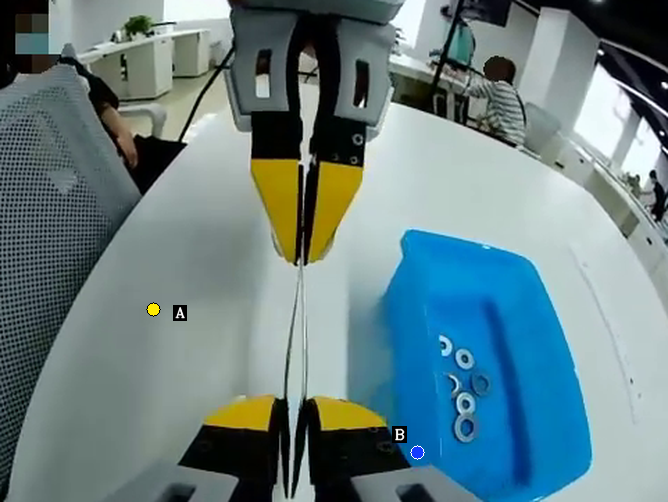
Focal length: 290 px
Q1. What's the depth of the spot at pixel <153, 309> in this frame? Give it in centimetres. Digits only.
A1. 15.8

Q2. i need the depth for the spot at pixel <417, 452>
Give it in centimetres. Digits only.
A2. 10.9

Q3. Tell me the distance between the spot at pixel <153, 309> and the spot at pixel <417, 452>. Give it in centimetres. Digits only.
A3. 17.2

